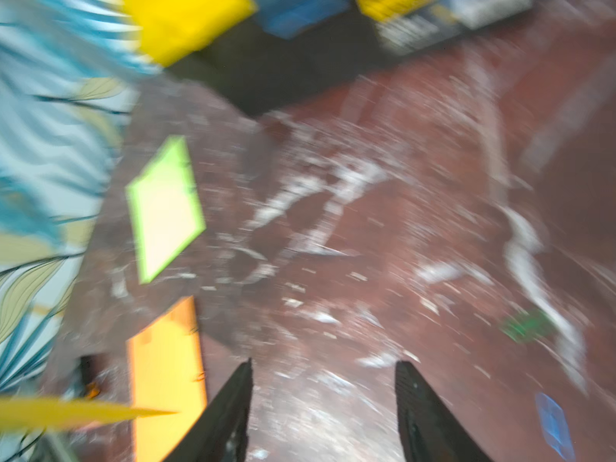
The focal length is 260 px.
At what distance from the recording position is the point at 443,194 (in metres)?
0.22

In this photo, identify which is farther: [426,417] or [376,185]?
[376,185]

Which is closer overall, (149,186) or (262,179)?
(262,179)

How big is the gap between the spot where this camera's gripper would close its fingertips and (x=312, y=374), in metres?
0.17

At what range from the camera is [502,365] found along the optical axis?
0.17 meters

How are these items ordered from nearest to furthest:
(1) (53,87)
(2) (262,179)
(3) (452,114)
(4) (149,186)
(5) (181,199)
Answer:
(3) (452,114), (2) (262,179), (5) (181,199), (4) (149,186), (1) (53,87)

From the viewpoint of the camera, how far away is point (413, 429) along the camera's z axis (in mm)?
79

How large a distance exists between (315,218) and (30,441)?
67.1 cm

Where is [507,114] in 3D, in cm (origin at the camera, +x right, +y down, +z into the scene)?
(16.7, -9.0, 20.6)

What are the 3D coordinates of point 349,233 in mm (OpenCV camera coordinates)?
(43, 2, 262)

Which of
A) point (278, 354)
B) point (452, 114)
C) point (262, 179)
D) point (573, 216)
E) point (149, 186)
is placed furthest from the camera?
point (149, 186)

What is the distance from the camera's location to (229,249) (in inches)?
13.98

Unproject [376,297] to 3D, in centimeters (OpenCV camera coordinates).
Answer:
(6.3, 5.6, 23.3)

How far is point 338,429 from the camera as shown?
227mm

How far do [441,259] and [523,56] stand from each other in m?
0.17

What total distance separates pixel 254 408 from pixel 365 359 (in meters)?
0.14

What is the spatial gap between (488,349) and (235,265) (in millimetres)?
279

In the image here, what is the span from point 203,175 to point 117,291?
267 millimetres

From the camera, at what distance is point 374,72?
27.3cm

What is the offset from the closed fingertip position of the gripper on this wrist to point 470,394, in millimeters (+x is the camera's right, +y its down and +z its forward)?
(111, 60, 86)

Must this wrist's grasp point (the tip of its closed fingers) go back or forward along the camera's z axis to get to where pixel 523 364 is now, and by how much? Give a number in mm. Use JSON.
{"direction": "forward", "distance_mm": 73}

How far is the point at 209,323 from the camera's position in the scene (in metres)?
0.34

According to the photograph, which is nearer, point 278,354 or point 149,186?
point 278,354

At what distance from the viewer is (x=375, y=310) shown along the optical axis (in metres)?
0.23

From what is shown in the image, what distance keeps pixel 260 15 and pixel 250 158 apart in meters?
0.18

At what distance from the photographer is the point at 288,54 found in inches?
10.29

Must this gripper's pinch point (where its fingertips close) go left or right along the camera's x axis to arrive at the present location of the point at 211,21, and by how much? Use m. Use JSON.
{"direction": "left", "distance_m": 0.087}
